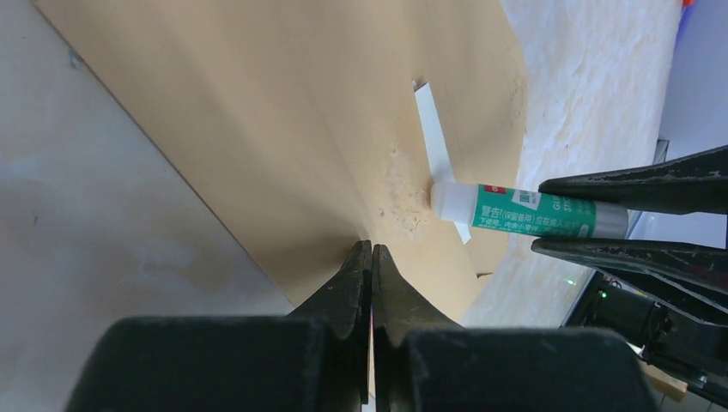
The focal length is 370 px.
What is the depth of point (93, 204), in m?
0.09
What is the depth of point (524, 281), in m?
0.31
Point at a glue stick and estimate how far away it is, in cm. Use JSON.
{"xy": [514, 210], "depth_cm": 15.4}
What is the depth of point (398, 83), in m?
0.14
